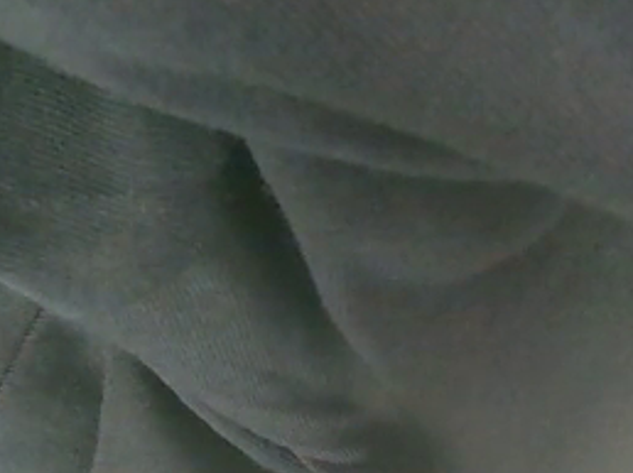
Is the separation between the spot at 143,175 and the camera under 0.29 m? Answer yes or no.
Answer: Yes
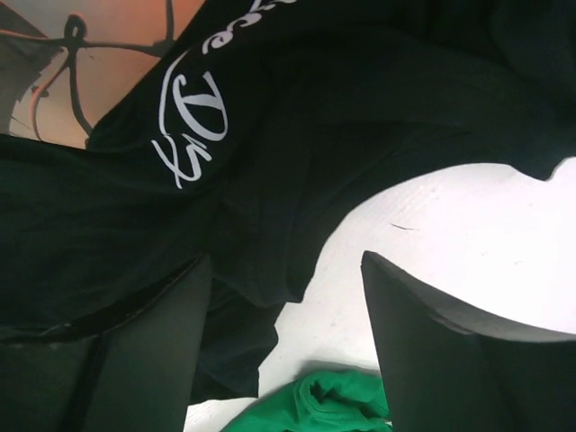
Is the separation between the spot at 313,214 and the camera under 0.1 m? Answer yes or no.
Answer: No
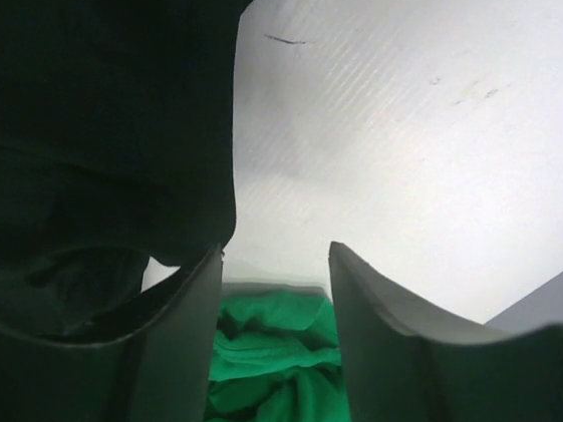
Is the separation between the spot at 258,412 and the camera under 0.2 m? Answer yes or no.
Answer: No
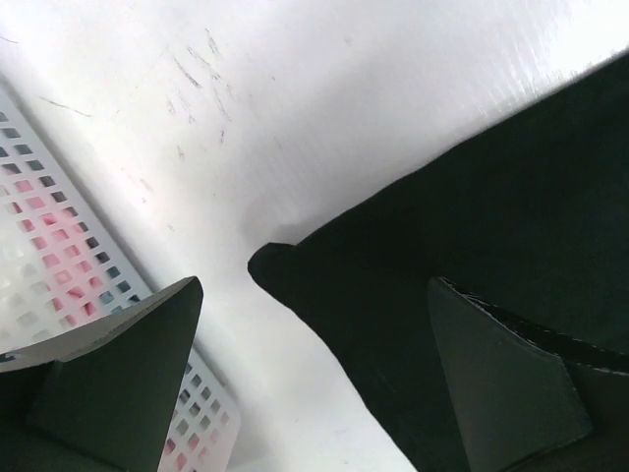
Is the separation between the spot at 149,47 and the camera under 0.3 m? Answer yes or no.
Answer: Yes
